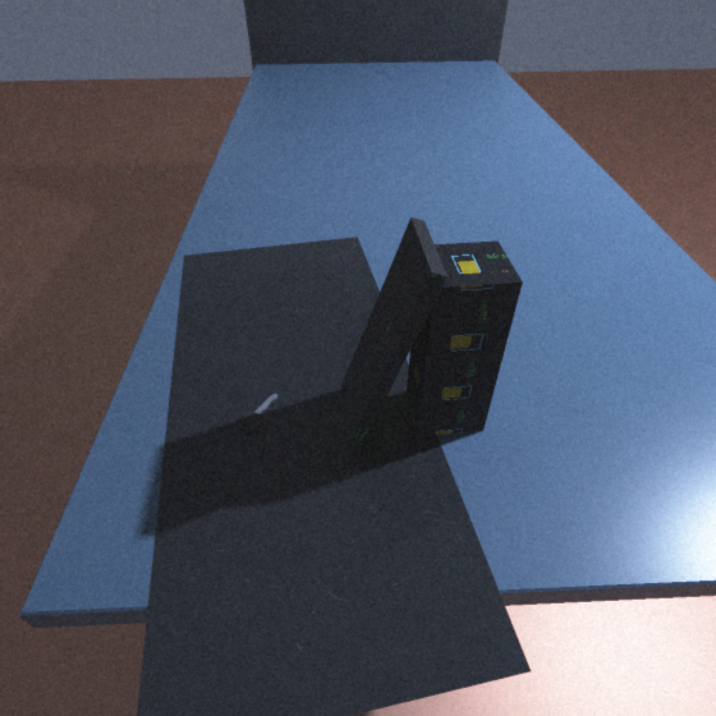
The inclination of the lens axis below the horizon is 43 degrees.
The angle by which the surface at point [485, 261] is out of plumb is 90 degrees.
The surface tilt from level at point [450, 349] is 90 degrees.
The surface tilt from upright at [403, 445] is 90 degrees.
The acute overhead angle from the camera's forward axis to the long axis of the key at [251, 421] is 32 degrees.
